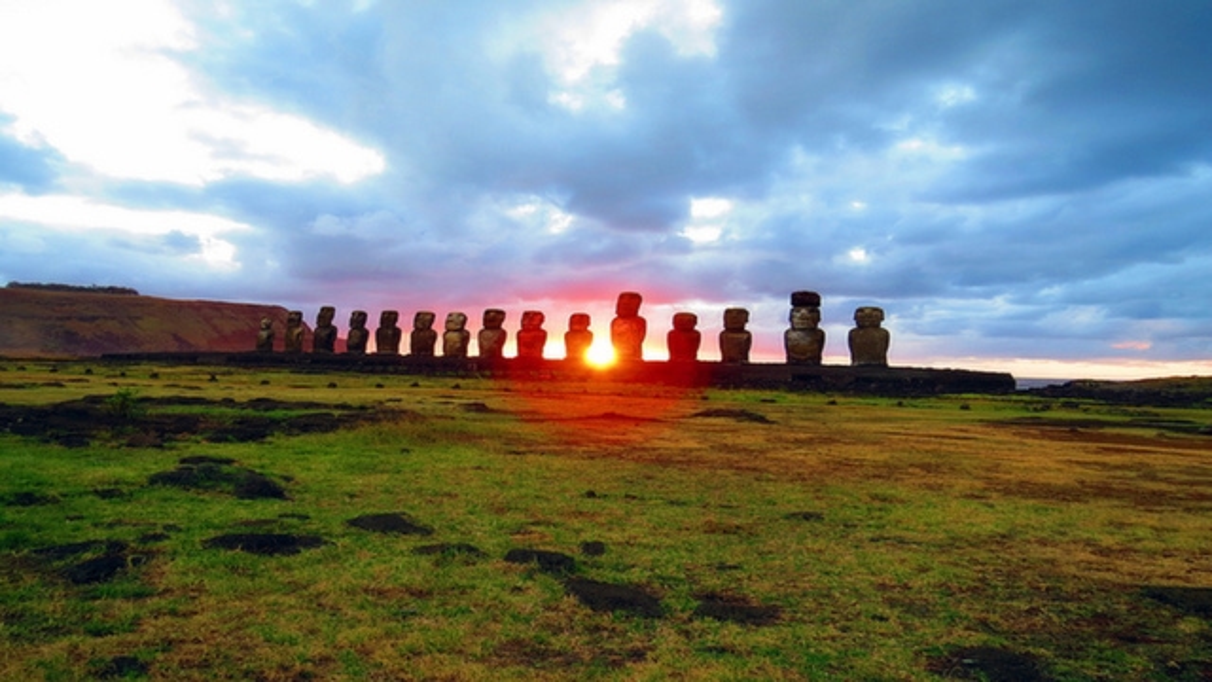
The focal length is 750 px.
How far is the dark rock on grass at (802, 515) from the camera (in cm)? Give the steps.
Edge pixels: (784, 516), (824, 516)
Physical size ~ 37.7 cm
Size in the image = 824 - 784 = 40 px
Depth = focal length * physical size / size in the image = 750 * 37.7 / 40 = 706.9 cm
